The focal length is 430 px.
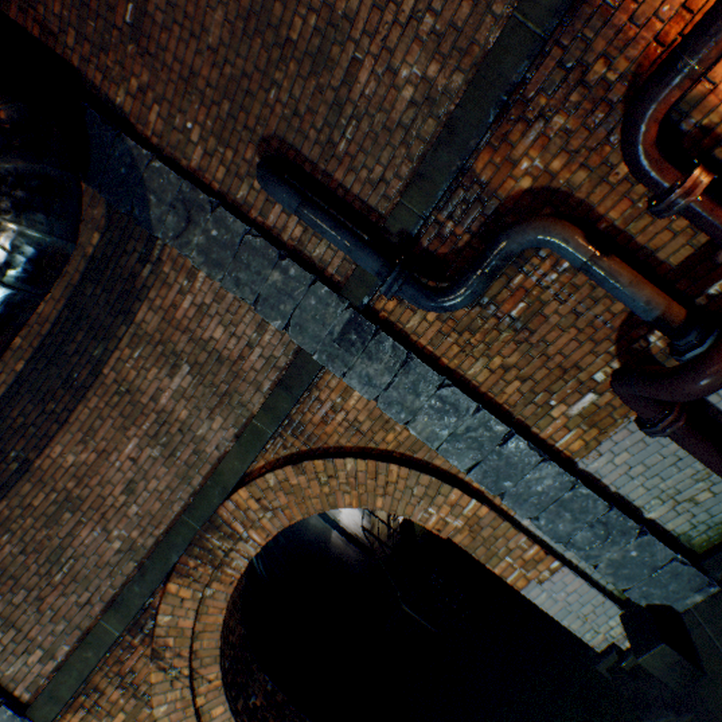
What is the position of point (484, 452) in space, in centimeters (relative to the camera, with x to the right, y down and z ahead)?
(119, 87, 412)

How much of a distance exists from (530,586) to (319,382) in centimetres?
320

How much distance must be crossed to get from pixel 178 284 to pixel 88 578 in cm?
345

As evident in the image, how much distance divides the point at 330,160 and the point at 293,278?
42.9 inches

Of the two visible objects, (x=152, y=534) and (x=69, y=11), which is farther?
(x=152, y=534)

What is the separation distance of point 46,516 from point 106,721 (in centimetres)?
226

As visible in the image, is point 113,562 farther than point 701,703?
Yes

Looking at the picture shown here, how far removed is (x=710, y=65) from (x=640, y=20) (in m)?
0.55

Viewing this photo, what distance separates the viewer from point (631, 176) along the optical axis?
285 cm

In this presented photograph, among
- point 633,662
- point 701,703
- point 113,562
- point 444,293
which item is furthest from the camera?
point 113,562

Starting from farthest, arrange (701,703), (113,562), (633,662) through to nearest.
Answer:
(113,562), (633,662), (701,703)

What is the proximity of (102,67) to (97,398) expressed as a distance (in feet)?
11.0

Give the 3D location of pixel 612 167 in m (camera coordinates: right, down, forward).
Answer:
(1.73, -1.33, 2.87)

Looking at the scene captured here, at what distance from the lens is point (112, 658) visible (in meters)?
4.92

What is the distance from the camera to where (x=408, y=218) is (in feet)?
11.6

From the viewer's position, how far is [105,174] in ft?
13.8

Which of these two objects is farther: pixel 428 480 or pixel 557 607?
pixel 557 607

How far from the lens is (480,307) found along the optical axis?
378cm

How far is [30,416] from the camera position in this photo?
16.5 ft

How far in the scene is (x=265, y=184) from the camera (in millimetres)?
3510

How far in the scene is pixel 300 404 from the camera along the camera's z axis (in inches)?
184

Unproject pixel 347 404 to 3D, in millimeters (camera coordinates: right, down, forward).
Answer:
(-135, 449, 4555)

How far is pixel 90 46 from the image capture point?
156 inches
